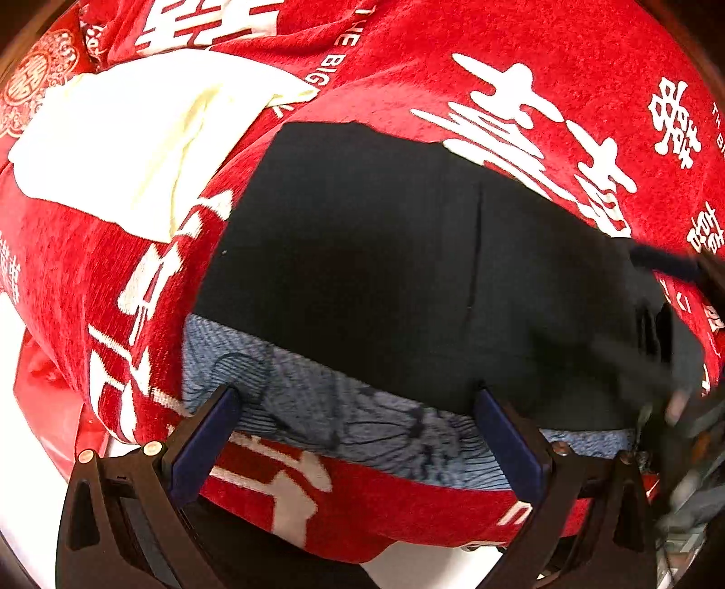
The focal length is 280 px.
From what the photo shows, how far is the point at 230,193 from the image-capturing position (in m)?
0.163

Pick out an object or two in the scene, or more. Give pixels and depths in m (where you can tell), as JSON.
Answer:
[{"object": "red blanket", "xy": [520, 54]}, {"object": "blue-grey patterned cloth", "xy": [362, 421], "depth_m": 0.106}, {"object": "cream-white garment", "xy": [127, 135]}]

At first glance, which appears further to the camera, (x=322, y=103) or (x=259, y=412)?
(x=322, y=103)

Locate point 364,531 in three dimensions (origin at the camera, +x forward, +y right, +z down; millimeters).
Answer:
(120, 4, 125)

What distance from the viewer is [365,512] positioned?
118mm

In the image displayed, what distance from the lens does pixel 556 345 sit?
11.7 centimetres

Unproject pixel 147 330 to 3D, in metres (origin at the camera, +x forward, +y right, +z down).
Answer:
(0.117, -0.111, 0.012)

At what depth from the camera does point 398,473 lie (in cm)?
11.4

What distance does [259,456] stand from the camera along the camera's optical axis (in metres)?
0.115

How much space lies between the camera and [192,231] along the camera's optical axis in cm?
14.5

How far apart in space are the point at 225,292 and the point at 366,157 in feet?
0.325

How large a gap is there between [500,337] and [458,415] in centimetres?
4.0

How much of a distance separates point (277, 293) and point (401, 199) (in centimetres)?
7.4

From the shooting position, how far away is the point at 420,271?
0.385ft

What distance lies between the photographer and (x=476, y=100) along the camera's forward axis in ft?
0.915

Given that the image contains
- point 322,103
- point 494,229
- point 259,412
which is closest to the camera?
point 259,412

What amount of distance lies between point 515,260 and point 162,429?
7.77 inches

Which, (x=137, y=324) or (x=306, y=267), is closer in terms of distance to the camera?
(x=306, y=267)
